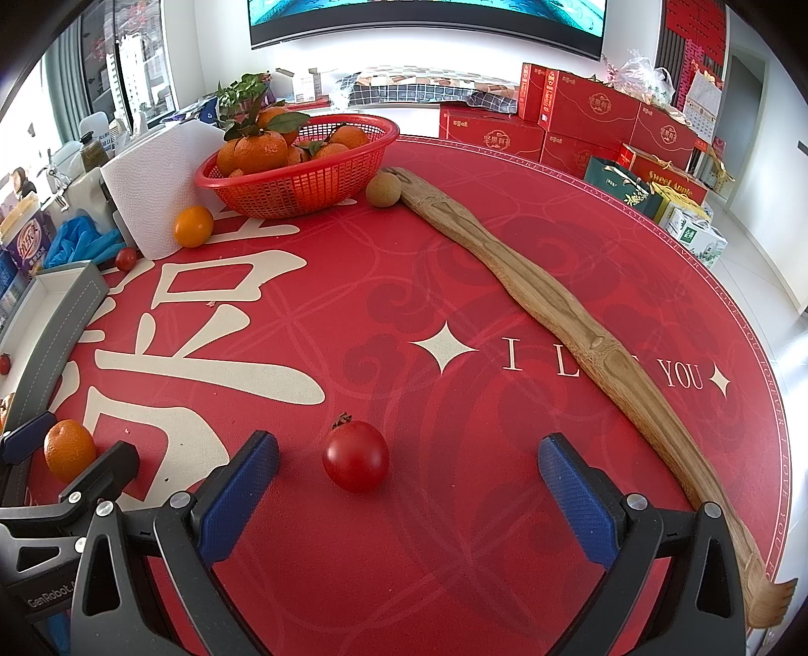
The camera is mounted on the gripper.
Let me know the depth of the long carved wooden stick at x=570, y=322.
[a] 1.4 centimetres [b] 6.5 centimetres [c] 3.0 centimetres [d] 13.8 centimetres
[d]
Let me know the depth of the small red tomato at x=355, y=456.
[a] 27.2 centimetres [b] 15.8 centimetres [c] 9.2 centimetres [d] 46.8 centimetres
[c]
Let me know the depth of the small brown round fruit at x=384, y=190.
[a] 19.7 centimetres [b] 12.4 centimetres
[a]
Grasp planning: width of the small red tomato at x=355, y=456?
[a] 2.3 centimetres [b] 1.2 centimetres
[a]
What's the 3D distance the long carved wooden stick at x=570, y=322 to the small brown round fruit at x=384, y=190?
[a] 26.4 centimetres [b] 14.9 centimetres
[b]
